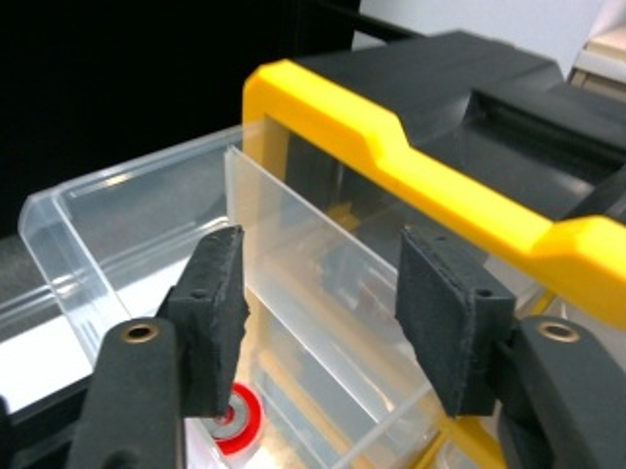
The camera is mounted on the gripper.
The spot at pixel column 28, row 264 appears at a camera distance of one hundred twenty-eight centimetres.
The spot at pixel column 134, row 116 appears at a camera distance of one hundred thirty-one centimetres.
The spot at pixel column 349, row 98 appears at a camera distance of sixteen centimetres.
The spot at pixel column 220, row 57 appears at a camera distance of one hundred thirty-nine centimetres.
